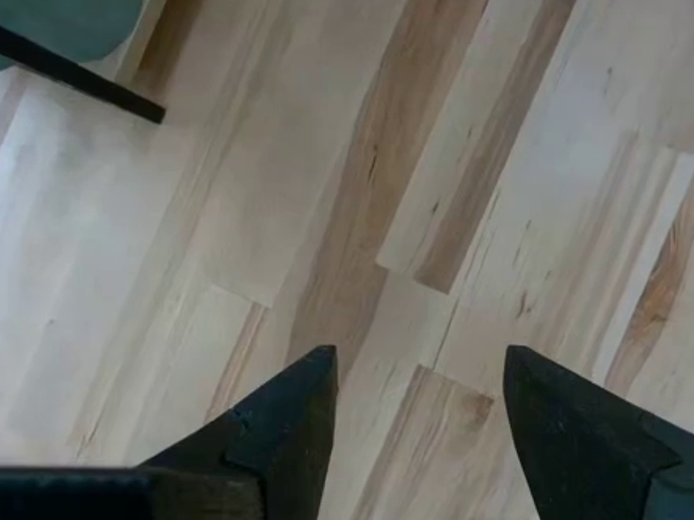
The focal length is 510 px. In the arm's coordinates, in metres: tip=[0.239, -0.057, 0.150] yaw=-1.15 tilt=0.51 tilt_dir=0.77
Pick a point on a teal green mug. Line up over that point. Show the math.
Teal green mug: pixel (80, 24)
Going straight down, the gripper lands at: (460, 355)
Error right in the image ≈ -0.174 m
Error up in the image ≈ 0.159 m
Image right, in the arm's axes = (cos(yaw), sin(yaw)) = (cos(-1.15), sin(-1.15)) = (0.408, -0.913)
Image up, in the arm's axes = (-sin(yaw), cos(yaw)) = (0.913, 0.408)
Move = error right × image right + error up × image up = -0.174 × (0.408, -0.913) + 0.159 × (0.913, 0.408) = (0.074, 0.224) m
Target = tip + move = (0.239, -0.057) + (0.074, 0.224) = (0.313, 0.167) m
Distance to move = √(0.074² + 0.224²) = 0.236 m
Already lined up (within 0.02 m)? 0.236 ≥ 0.02, so no
